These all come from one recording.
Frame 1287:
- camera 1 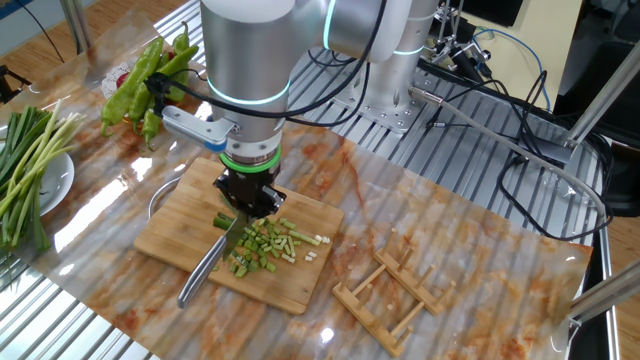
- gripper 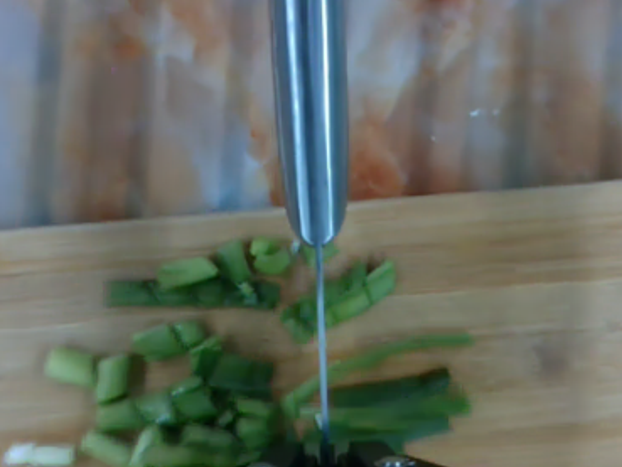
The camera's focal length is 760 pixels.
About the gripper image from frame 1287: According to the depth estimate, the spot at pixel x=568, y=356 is 29.9 cm from the camera.
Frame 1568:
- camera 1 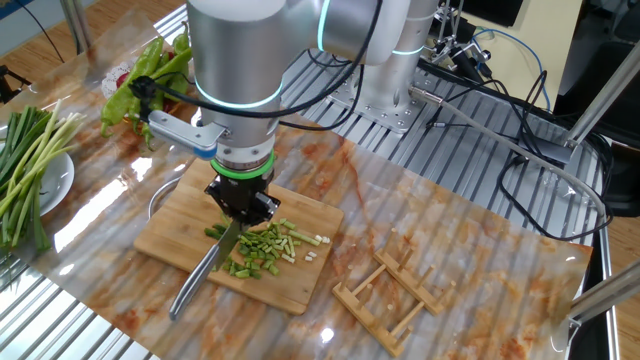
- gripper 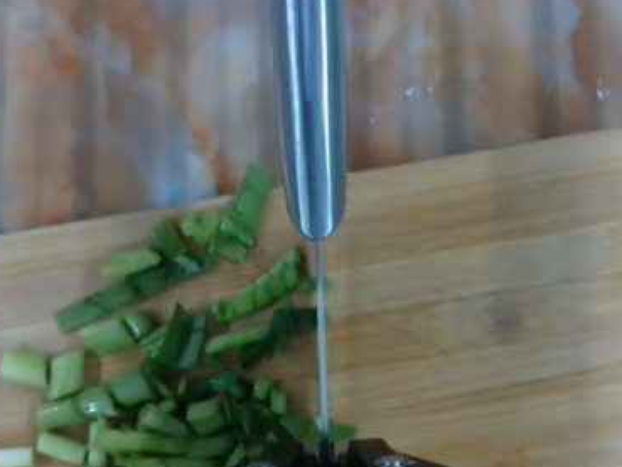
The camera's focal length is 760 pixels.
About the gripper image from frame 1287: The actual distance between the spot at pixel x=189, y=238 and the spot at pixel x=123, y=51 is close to 8.8 cm.
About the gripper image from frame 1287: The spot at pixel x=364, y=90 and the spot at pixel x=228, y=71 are 5.9 cm apart.
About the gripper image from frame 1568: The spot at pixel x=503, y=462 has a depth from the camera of 29.2 cm.
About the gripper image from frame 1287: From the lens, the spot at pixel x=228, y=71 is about 32.8 cm away.
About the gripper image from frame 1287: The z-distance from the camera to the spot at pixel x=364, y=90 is 32.5 cm.
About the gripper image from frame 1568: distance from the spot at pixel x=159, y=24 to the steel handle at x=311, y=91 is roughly 20.6 cm
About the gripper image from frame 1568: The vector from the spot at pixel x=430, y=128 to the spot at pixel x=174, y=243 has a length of 12.0 cm.
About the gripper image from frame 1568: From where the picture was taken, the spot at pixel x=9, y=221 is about 33.5 cm away.
